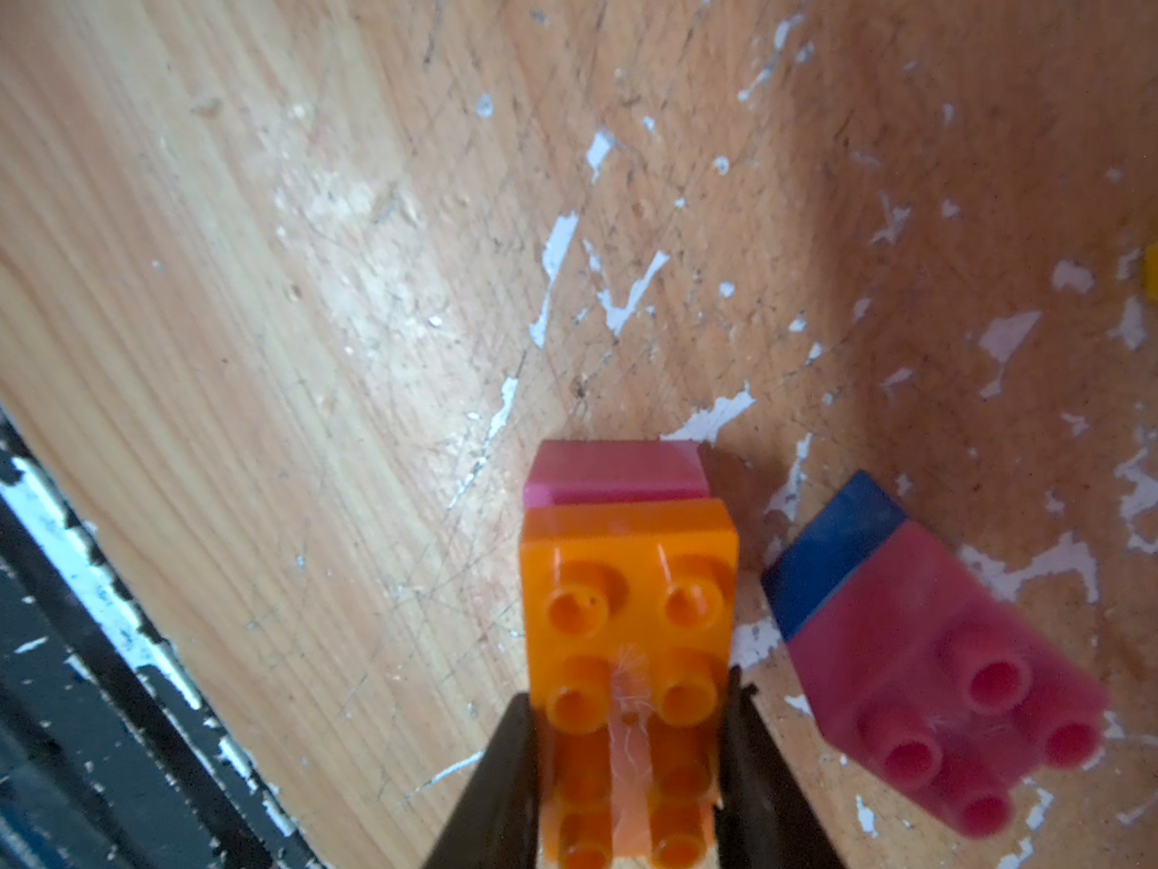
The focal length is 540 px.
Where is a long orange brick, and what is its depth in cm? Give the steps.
Position in the image: (626, 603)
Edges: (626, 503), (643, 854)
Apparent size = √((643 - 626)² + (854 - 503)²) = 351 px
Real size ≈ 5.6 cm
Depth = focal length × real size / apparent size = 540 × 5.6 / 351 = 8.6 cm
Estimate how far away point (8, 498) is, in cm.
11.1
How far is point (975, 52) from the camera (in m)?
0.09
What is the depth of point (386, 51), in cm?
8.8
